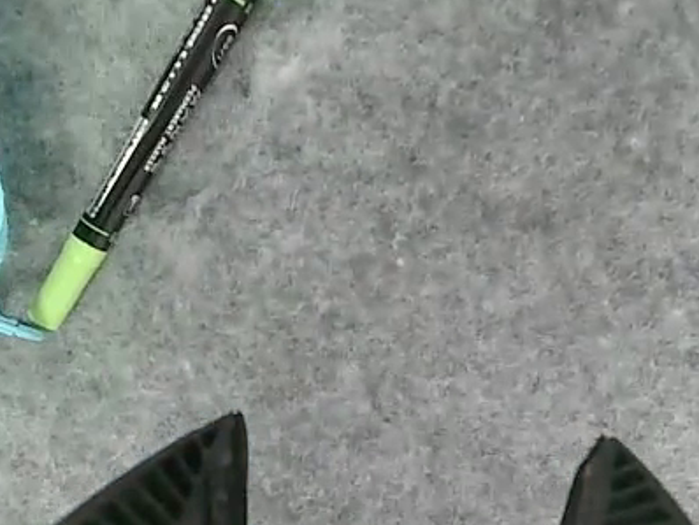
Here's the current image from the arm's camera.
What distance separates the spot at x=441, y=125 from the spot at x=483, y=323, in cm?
5.5 cm

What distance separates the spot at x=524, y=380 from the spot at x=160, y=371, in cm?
10.1 cm

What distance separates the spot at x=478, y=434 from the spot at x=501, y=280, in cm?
4.5 cm

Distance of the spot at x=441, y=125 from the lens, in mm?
211 mm

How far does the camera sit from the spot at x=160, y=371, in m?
0.212 m

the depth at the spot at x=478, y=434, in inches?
8.9 in

